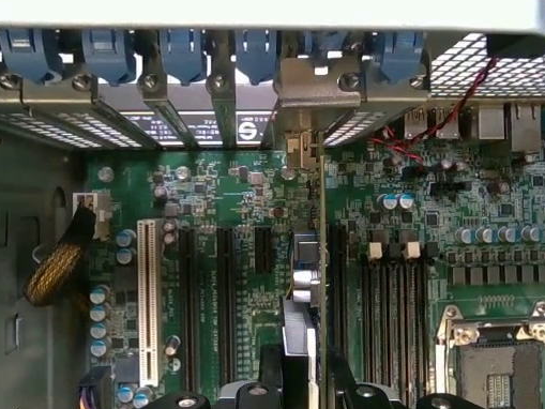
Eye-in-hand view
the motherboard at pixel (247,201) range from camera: 9.3 inches
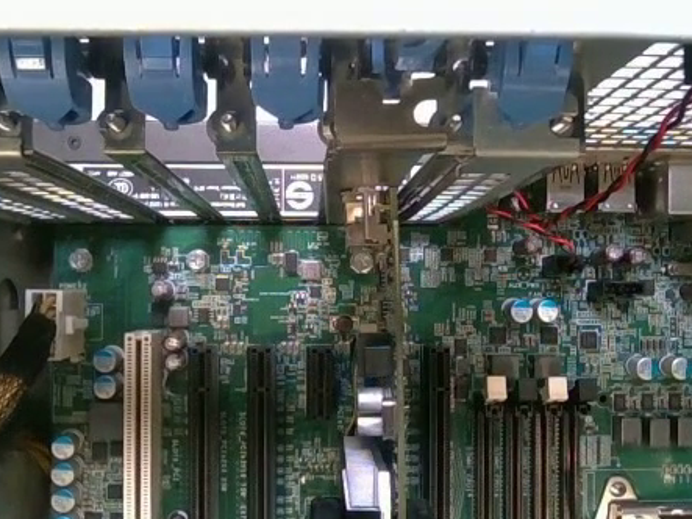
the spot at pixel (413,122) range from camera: 4.4 inches
